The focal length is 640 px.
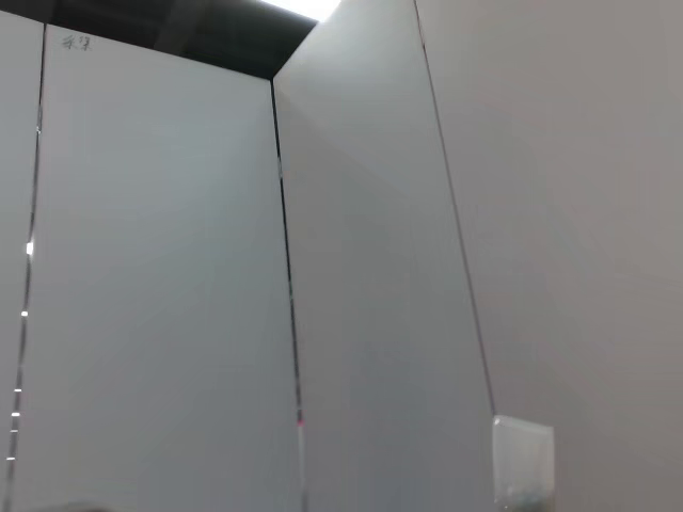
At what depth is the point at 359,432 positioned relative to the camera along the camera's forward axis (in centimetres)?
91.8

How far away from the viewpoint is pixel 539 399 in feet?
2.205

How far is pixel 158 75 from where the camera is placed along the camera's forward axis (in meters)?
1.110

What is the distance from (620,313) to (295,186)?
69.8 centimetres

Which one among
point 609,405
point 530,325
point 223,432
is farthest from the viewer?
point 223,432

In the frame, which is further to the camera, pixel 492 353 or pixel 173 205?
pixel 173 205

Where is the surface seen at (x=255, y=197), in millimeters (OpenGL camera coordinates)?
(-163, 104, -1124)

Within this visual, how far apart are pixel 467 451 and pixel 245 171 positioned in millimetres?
626

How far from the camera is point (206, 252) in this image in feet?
3.405

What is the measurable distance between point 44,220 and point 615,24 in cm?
76.6

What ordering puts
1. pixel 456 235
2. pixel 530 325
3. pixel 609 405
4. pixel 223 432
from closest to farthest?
pixel 609 405
pixel 530 325
pixel 456 235
pixel 223 432

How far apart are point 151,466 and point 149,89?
0.607m

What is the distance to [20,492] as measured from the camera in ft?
2.598

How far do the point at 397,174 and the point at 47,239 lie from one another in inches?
19.75

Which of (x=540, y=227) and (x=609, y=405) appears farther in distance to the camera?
(x=540, y=227)

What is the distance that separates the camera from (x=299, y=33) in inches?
139.07

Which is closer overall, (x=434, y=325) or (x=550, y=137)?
(x=550, y=137)

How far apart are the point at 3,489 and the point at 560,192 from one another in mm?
732

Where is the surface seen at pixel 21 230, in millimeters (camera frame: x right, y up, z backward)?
(-450, 36, -898)

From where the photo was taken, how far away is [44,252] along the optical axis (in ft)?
2.969

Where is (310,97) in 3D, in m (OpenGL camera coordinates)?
(-0.071, 0.292, -1.180)

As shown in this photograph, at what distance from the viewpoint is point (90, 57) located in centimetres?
105.3

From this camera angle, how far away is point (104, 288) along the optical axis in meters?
0.932
